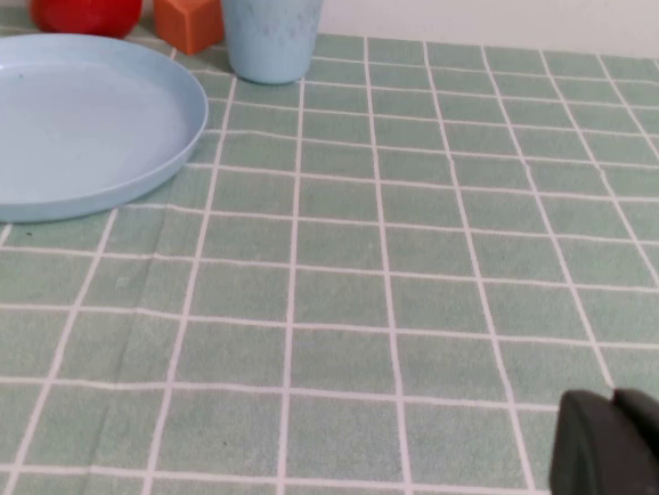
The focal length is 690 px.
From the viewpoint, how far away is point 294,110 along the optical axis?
483mm

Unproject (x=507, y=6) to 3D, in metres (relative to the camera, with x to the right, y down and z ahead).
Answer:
(0.147, -0.199, 0.573)

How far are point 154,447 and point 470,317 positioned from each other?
0.165m

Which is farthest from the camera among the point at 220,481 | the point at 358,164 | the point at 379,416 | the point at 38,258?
the point at 358,164

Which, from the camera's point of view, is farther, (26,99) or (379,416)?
(26,99)

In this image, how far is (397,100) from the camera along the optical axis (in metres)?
0.509

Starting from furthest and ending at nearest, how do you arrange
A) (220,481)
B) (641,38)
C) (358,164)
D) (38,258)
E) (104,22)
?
(641,38) → (104,22) → (358,164) → (38,258) → (220,481)

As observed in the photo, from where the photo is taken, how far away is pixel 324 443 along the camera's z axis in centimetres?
28.6

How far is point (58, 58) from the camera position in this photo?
1.577 feet

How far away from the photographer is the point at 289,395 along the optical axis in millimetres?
301

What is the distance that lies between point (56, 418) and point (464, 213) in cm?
24.9

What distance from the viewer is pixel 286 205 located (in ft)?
1.306

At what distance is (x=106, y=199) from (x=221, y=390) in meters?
0.132

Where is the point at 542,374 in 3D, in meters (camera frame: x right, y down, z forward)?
(0.100, 0.060, 0.328)

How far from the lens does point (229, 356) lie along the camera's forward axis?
312mm

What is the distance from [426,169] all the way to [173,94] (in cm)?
17.5

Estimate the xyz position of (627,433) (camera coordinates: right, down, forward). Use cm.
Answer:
(4.1, 2.6, 9.6)

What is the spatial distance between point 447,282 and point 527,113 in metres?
0.207

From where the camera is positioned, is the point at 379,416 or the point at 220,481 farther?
the point at 379,416

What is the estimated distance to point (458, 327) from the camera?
34.3 centimetres

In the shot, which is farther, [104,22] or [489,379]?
[104,22]

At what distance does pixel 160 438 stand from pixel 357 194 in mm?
195

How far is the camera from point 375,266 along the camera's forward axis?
36.9 cm
